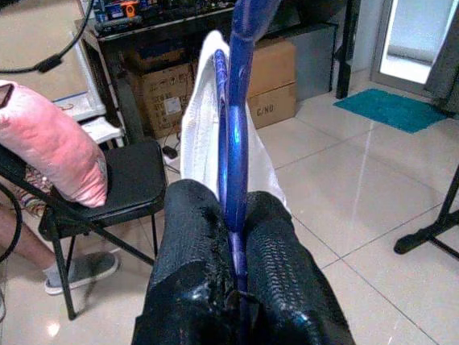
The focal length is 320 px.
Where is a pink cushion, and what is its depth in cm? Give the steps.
Pixel: (32, 126)
Edge pixels: (6, 106), (106, 190)
Size in pixels = sqrt((106 - 6)^2 + (190 - 106)^2) = 131 px
Physical size: about 33.8 cm
Depth = focal length * physical size / size in pixels = 320 * 33.8 / 131 = 82.6 cm
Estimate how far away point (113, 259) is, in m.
1.191
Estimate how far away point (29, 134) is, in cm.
75.6
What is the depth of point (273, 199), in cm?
9.0
